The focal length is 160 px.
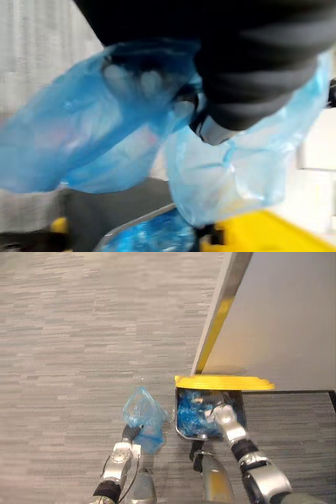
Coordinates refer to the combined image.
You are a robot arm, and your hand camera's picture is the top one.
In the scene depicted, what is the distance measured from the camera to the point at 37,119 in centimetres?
11.0

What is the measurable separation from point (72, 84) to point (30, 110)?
0.04 meters

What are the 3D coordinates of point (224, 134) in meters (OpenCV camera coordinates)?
(0.029, 0.002, 0.089)

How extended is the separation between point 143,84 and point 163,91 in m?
0.01

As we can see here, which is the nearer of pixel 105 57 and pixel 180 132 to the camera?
pixel 105 57

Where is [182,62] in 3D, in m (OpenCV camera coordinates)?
(0.006, -0.035, 0.081)

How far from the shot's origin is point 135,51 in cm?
8.0

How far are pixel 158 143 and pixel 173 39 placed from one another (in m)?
0.09

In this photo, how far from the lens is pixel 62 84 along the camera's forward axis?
10.8cm

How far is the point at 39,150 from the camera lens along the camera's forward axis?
0.11 m

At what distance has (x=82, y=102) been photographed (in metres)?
0.10

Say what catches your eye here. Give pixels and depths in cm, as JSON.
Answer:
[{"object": "bag", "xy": [105, 132], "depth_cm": 11.4}]

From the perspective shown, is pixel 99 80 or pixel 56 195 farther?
pixel 56 195

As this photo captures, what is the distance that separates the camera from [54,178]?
0.13 meters

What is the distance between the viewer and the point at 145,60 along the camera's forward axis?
0.08 m

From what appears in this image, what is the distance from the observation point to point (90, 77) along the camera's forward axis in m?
0.10

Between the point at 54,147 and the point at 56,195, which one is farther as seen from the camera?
the point at 56,195

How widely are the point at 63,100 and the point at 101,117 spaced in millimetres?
27
